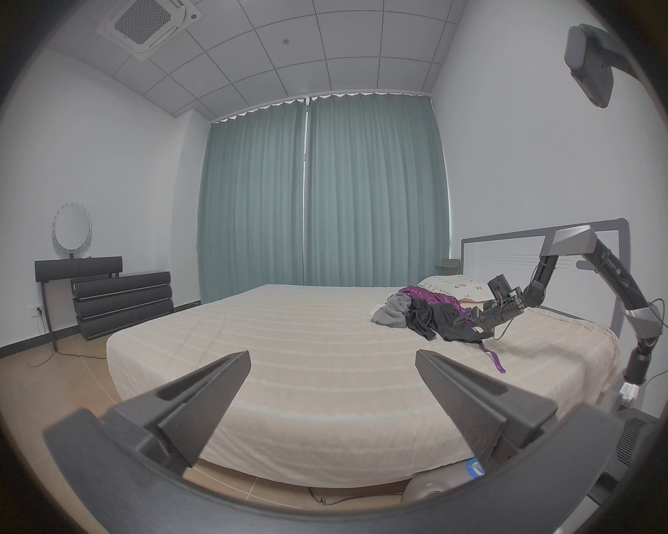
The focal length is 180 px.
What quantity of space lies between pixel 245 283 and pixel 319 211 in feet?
4.247

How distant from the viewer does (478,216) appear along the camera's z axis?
1.271 m

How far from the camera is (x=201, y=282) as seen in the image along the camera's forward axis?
2.255 metres

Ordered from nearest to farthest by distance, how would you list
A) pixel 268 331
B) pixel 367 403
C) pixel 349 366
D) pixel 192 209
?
pixel 367 403 < pixel 349 366 < pixel 268 331 < pixel 192 209

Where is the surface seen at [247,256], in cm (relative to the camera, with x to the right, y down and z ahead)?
(-108.1, -13.2, 214.6)

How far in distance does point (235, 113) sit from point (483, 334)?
3.615 m

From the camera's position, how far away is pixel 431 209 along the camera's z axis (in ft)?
6.079

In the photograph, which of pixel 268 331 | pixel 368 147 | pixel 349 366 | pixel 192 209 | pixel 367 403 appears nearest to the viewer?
pixel 367 403

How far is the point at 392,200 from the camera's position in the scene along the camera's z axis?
189.1cm

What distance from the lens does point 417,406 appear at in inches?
11.24

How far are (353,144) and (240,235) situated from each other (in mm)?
1792

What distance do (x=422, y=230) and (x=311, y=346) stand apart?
183.6 cm

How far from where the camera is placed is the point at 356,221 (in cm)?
195.7

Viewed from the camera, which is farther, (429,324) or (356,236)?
(356,236)

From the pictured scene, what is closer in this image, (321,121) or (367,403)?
(367,403)

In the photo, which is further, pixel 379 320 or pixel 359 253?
pixel 359 253

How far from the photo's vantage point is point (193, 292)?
2.167 metres

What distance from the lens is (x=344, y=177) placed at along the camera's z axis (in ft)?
6.342

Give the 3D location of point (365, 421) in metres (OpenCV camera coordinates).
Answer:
(0.062, 0.291, 0.270)

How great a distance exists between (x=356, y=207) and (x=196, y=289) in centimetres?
245.1

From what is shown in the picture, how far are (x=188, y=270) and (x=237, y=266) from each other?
75.4 centimetres

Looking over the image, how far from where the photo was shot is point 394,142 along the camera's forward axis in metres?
1.830

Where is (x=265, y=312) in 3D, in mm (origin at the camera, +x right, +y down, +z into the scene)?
(-347, 235, 883)
